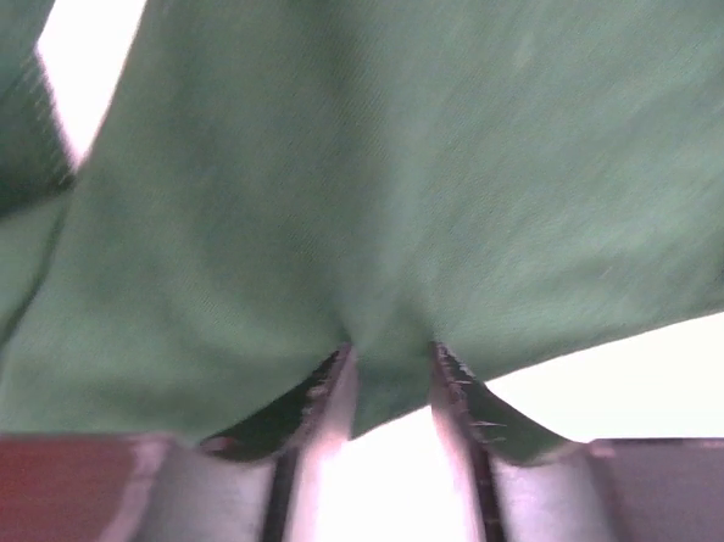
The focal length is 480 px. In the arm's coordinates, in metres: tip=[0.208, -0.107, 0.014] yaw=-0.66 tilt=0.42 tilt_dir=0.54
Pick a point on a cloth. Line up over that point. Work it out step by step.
Cloth: pixel (521, 183)
Spot straight below the gripper: (387, 348)
Offset right in the image ≈ 0.041 m
Offset up in the image ≈ 0.050 m
Image right, in the arm's axes = (cos(yaw), sin(yaw)) = (cos(-0.66), sin(-0.66)) = (0.790, -0.613)
Image up, in the arm's axes = (-sin(yaw), cos(yaw)) = (0.613, 0.790)
Move = offset right × image right + offset up × image up = 0.041 × (0.790, -0.613) + 0.050 × (0.613, 0.790) = (0.063, 0.014) m
Goal = tip + move = (0.208, -0.107) + (0.063, 0.014) = (0.271, -0.093) m
Length of the move = √(0.063² + 0.014²) = 0.065 m
Lined up to begin with (within 0.02 m)? 0.065 ≥ 0.02, so no
